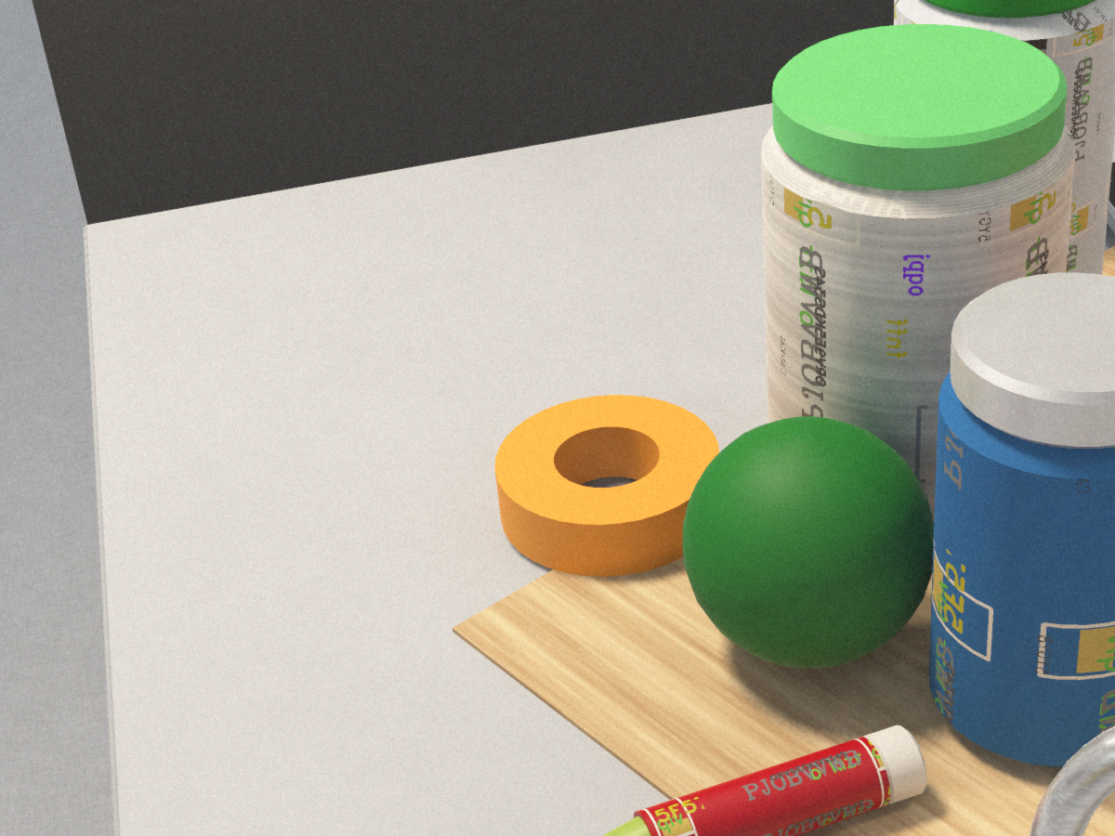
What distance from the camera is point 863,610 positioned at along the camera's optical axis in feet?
1.558

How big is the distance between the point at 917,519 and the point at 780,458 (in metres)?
0.039

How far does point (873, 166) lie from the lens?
18.81 inches

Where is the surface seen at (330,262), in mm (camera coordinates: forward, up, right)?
(728, 60, -87)

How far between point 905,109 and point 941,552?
0.115 m

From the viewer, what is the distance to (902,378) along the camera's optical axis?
506mm

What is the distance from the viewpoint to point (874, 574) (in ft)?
1.549

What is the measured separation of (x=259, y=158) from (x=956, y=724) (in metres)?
0.562

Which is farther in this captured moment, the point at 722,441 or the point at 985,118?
the point at 722,441

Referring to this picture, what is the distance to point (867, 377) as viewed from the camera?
1.671ft

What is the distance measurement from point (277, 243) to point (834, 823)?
373 mm

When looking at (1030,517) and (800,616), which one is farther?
(800,616)

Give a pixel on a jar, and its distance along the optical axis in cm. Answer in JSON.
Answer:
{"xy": [902, 215], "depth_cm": 47.9}

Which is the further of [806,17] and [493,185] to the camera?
[806,17]

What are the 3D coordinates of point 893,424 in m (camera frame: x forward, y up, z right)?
(0.515, -0.002, 0.092)

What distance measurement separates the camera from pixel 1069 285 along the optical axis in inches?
17.57

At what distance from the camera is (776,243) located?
1.686ft

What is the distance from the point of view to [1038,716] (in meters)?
0.457
